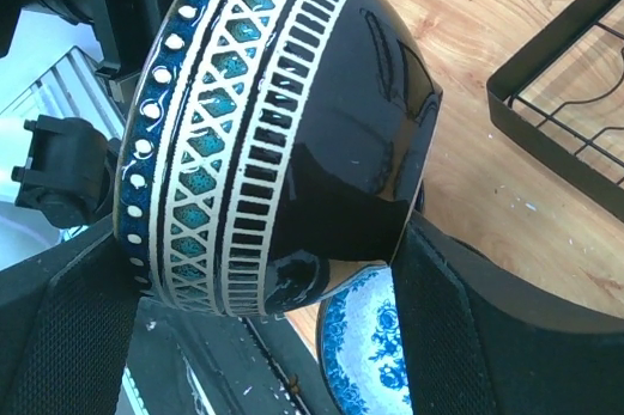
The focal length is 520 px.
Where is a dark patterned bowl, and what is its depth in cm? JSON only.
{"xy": [282, 123], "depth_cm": 10.3}
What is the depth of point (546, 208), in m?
0.40
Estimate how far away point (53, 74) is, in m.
0.74
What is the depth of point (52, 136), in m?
0.45
